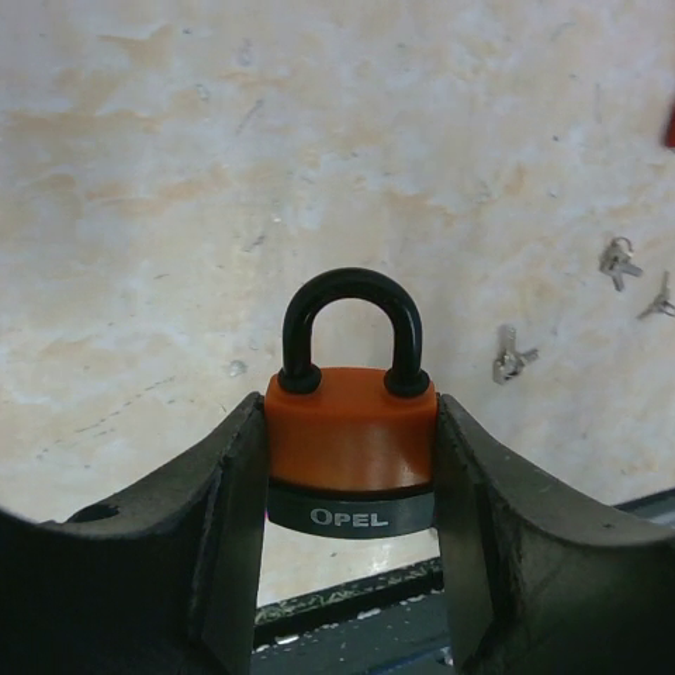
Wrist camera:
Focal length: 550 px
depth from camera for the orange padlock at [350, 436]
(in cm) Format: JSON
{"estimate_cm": 13.0}
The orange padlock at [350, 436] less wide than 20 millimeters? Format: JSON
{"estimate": false}
